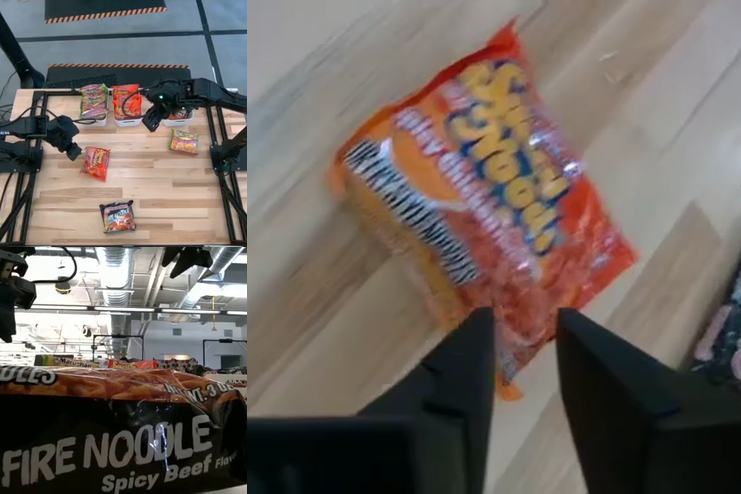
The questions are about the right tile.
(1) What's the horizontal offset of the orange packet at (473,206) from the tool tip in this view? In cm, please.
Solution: Probably 1.5 centimetres left.
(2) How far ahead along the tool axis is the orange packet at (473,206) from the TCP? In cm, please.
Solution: Around 8.4 centimetres forward.
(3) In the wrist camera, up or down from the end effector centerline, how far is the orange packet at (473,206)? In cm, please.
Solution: 1.0 centimetres up.
